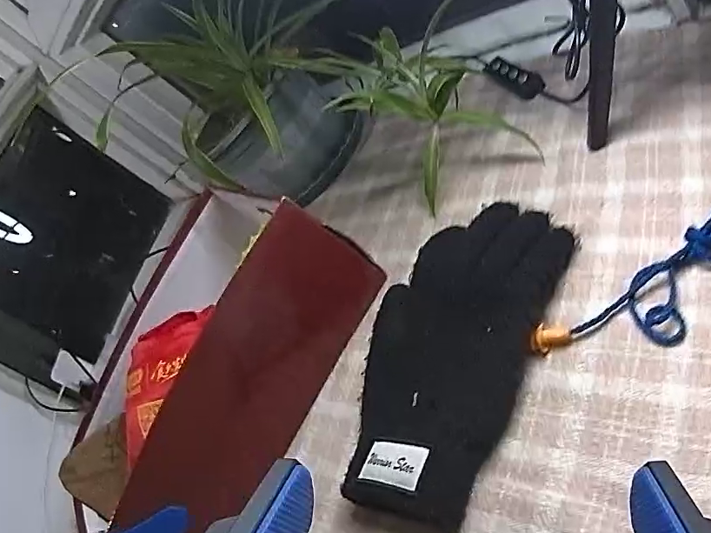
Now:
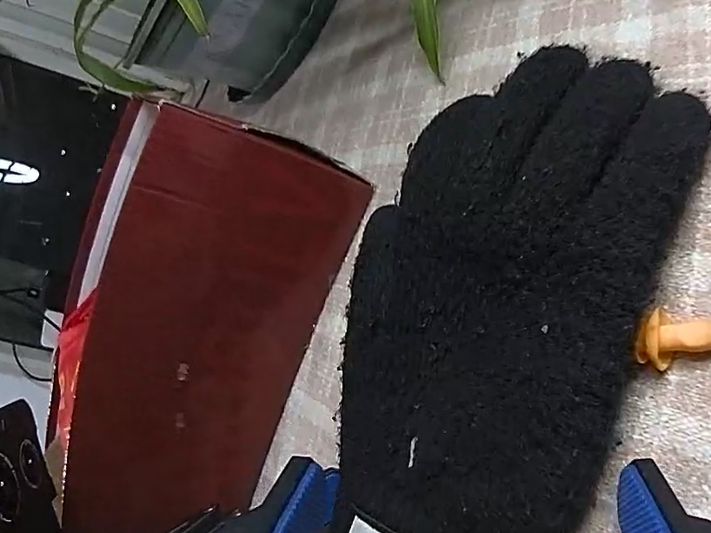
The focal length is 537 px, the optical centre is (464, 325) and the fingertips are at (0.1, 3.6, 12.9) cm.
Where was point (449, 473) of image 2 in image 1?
[434, 408]
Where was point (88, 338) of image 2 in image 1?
[195, 342]
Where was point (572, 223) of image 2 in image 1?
[504, 285]
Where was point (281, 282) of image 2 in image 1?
[324, 324]
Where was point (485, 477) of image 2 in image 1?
[453, 409]
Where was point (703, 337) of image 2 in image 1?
[562, 335]
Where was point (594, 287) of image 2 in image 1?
[514, 315]
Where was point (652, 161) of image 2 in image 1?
[544, 258]
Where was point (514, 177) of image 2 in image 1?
[476, 265]
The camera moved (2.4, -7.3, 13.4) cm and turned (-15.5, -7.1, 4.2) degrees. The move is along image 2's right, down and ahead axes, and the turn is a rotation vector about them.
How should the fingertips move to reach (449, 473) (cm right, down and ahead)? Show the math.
Same point in image 1: (434, 408)
Lens distortion: small
Without the rotation = (434, 408) rotated by (15.5, 7.1, -4.2) degrees = (502, 261)
Shift in y = 261 − 473 = -212 px
Pixels from centre = 261 − 325 = -64 px
Depth = (focal length × move down − pixels from centre × move ahead) / shift = (537 × (-7.3) − (-64) × 13.4) / (-212) = (-3920.1 − (-857.6)) / (-212) = -3062.5 / (-212) = 14.4 cm
Right of the camera = (x − centre x) × depth / focal length = (449 − 464) × 14.4 / 537 = -0.4 cm
Down from the camera = (y − centre y) × depth / focal length = (473 − 325) × 14.4 / 537 = 4.0 cm
From the fingertips = (right, down, depth) − fingertips = (-0.4, 4.0, 14.4) − (0.1, 3.6, 12.9) = (-0.5, 0.4, 1.5) cm
If I closed now, would that point be between the fingertips? maybe
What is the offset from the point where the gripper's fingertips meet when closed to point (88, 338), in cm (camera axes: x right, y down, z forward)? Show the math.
Same point in image 1: (195, 342)
Lens distortion: too large to triangulate
Depth ≈ 16.7 cm
Right of the camera ≈ -14.3 cm
Down from the camera ≈ 0.5 cm
From the fingertips = (right, down, depth) − fingertips = (-14.3, 0.5, 16.7) − (0.1, 3.6, 12.9) = (-14.4, -3.1, 3.8) cm
If I closed now, would that point be between the fingertips? no
